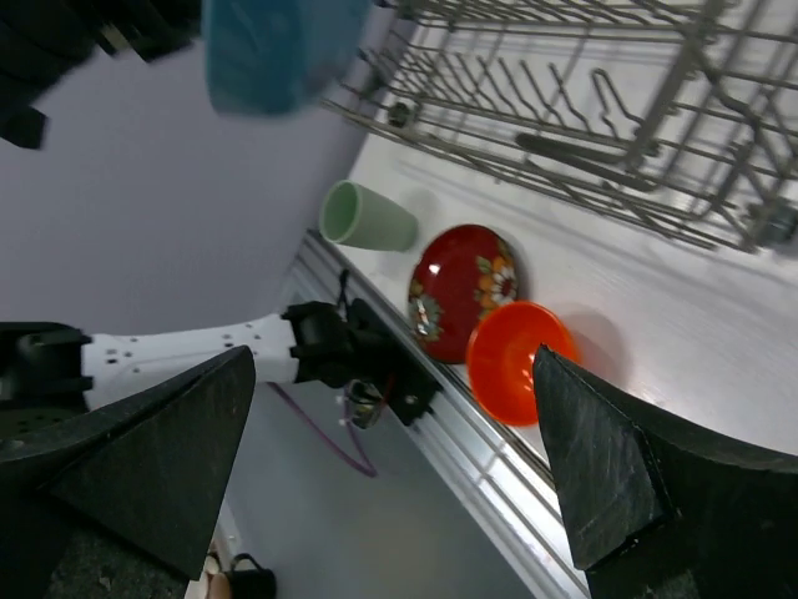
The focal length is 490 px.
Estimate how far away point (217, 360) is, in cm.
12.7
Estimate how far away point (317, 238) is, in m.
0.808
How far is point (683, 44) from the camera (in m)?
0.422
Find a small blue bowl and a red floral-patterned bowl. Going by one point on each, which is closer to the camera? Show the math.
Small blue bowl: pixel (276, 53), depth: about 14.5 cm
Red floral-patterned bowl: pixel (464, 275), depth: about 56.2 cm
Depths: 14.5 < 56.2
Closer to the camera: small blue bowl
